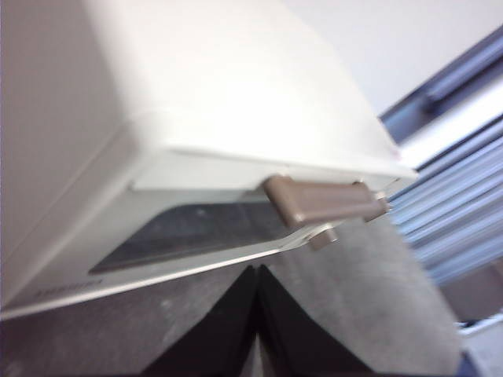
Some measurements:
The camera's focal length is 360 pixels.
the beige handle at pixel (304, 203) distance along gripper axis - 0.063 m
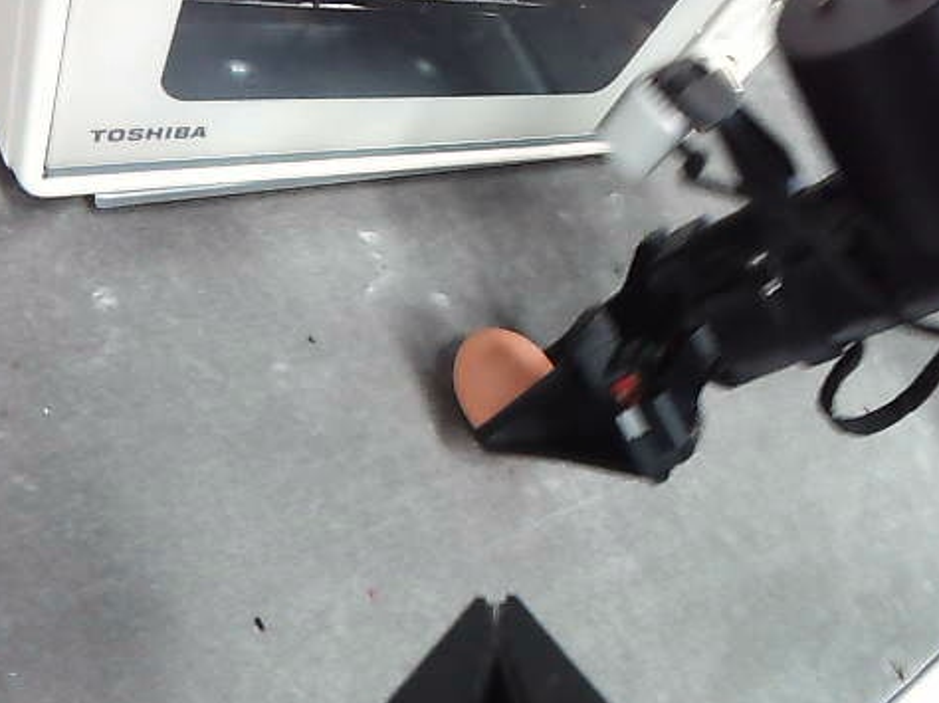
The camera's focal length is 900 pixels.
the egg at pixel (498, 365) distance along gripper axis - 0.252 m
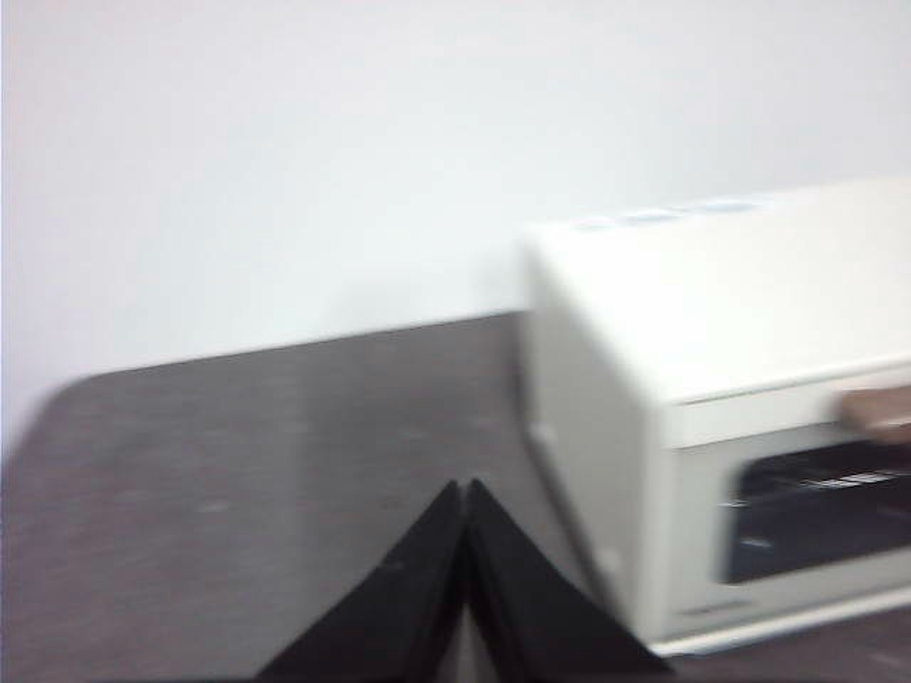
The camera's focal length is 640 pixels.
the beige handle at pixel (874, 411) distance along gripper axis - 0.137 m
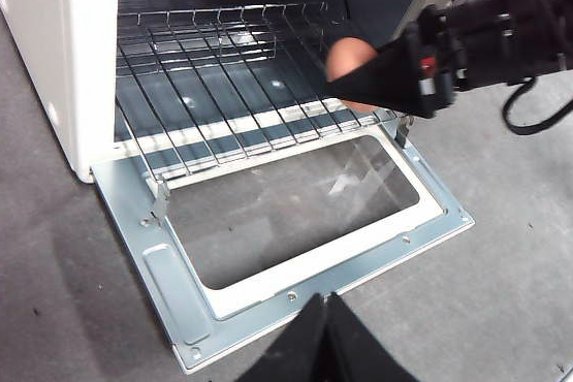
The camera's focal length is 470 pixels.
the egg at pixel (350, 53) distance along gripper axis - 0.264 m
